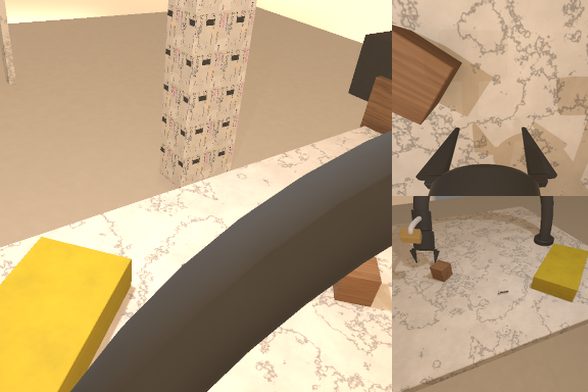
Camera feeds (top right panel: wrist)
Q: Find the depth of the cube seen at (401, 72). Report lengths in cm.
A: 10.1
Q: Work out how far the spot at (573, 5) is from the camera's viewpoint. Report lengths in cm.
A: 13.7
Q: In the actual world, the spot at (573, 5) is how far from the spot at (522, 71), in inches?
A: 3.1
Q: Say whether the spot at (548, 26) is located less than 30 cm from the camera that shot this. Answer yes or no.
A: yes
